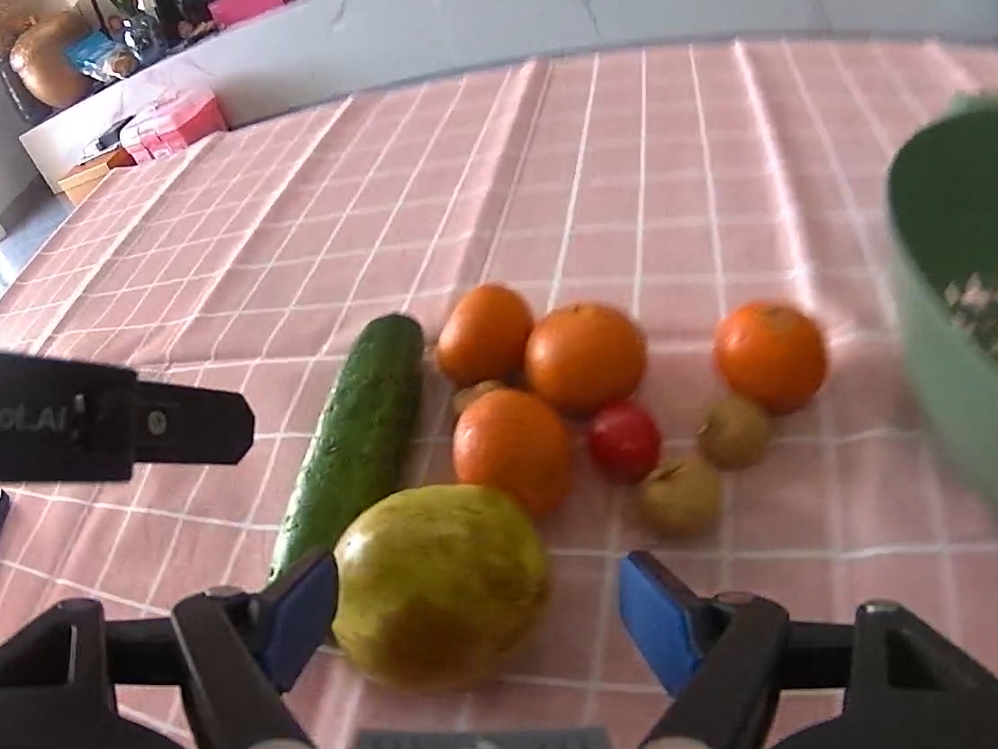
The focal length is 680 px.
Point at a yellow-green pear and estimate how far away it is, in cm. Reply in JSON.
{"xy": [441, 584], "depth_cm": 16.8}
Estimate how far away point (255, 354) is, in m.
0.35
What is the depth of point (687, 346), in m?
0.27
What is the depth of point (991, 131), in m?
0.20
